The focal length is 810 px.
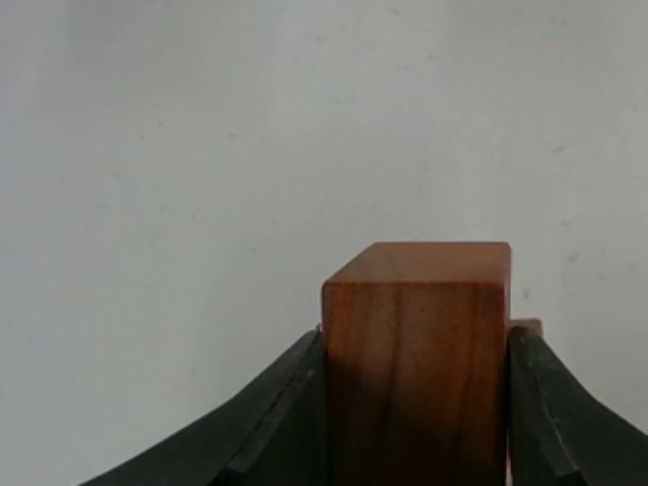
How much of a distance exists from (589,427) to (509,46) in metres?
0.242

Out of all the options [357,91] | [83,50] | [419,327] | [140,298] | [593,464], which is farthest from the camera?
[83,50]

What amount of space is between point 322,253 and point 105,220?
0.083 m

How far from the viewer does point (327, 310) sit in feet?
0.438

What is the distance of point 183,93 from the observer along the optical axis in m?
0.330

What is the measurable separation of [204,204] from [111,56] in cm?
8.6

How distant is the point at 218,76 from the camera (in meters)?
0.330

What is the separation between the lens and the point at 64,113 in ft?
1.103

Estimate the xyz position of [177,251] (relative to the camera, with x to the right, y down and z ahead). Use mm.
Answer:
(-50, 3, 297)

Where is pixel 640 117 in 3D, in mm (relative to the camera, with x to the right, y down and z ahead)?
(115, -46, 283)

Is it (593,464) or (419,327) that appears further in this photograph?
(419,327)

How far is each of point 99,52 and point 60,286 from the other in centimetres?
10.4

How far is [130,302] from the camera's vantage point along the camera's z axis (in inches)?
11.48

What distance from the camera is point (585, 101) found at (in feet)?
0.955

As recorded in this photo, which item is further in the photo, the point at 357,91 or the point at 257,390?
the point at 357,91

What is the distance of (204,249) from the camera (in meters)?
0.295

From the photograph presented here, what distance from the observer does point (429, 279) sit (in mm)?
128

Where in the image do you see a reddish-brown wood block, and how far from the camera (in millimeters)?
(417, 386), 131 millimeters
